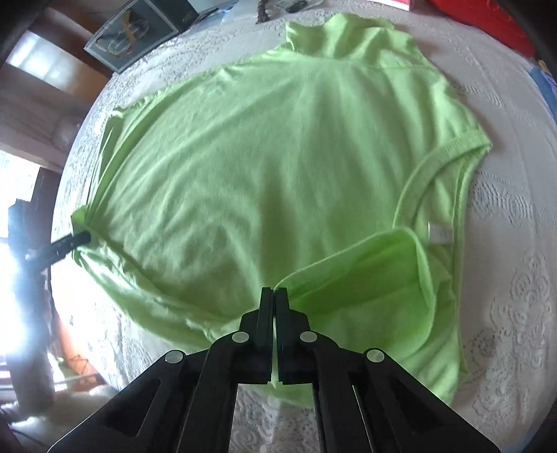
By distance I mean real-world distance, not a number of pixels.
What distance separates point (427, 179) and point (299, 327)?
13.7 centimetres

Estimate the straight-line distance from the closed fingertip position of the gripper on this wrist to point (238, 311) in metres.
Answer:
0.04

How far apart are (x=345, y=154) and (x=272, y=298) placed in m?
0.12

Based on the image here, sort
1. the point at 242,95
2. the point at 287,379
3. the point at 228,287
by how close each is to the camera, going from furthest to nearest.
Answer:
the point at 242,95
the point at 228,287
the point at 287,379

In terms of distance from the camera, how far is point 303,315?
89 mm

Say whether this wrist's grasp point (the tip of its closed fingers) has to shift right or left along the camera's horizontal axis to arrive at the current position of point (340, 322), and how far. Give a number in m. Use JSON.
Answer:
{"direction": "right", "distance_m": 0.042}

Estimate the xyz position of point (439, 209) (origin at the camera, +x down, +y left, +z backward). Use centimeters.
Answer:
(-2.1, -11.9, -12.0)

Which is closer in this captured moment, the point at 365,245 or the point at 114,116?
the point at 365,245

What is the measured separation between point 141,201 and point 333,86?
9.25 inches

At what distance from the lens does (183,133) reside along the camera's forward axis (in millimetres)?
201

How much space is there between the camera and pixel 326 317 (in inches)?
5.23

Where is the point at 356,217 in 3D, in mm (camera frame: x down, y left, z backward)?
(-14, -56, -139)

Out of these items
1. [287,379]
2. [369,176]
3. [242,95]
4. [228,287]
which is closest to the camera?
[287,379]

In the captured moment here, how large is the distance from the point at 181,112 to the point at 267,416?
13.32 inches

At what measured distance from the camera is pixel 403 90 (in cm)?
13.6

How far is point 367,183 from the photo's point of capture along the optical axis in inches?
5.46

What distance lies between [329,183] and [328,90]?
0.319 ft

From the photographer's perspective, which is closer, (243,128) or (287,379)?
(287,379)

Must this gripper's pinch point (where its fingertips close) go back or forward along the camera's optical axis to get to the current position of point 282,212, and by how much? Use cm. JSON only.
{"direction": "forward", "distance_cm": 2.7}

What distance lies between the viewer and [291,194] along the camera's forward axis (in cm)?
15.5

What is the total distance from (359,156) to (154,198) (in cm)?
20.1

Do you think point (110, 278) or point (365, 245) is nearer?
point (365, 245)

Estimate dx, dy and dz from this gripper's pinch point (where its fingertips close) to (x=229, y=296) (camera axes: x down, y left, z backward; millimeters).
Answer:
(9, 36, -31)

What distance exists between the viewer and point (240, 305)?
0.512 ft

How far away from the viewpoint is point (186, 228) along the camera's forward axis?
18.1 centimetres

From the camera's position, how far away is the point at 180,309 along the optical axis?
0.546 feet

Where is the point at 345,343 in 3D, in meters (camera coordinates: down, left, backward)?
(0.070, -0.047, -0.125)
